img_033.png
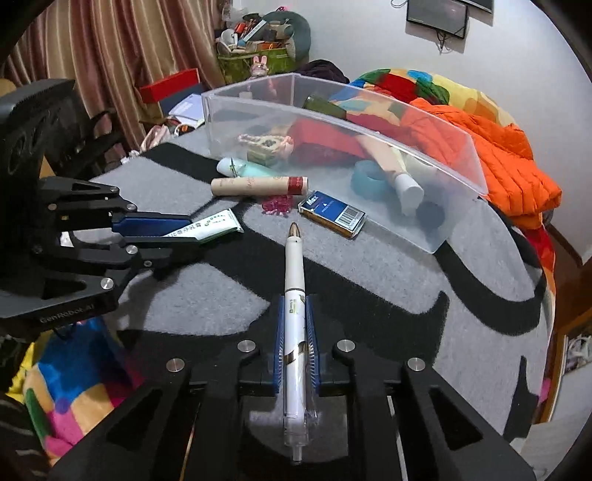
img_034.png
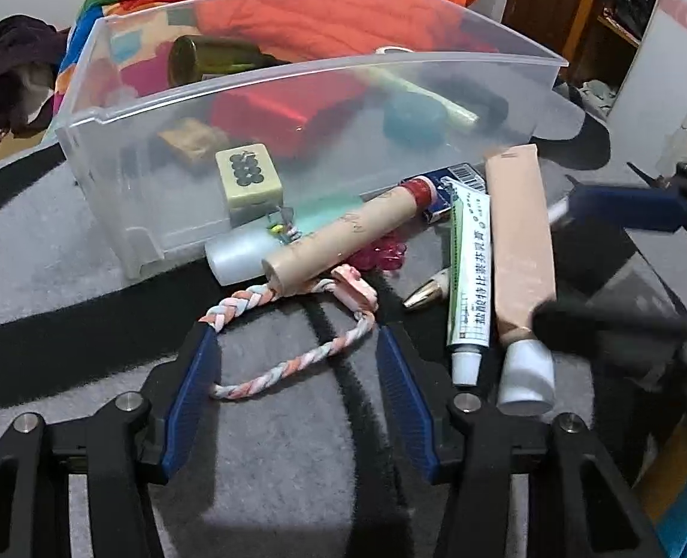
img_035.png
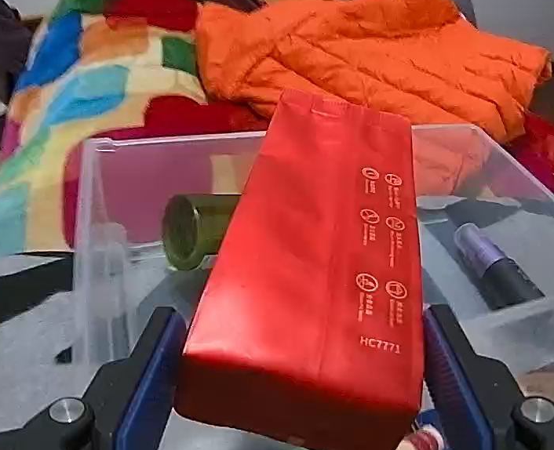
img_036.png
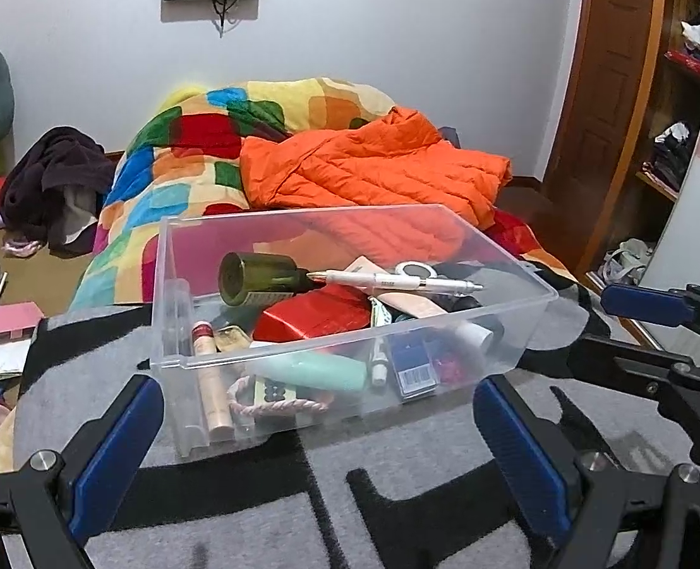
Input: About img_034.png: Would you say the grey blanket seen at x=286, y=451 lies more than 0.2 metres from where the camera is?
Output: nope
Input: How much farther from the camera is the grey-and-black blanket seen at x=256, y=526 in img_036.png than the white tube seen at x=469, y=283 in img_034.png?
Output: 0.035 metres
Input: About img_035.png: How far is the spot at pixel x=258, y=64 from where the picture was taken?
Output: 0.583 metres
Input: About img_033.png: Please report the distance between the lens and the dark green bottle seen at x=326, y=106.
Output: 0.244 metres
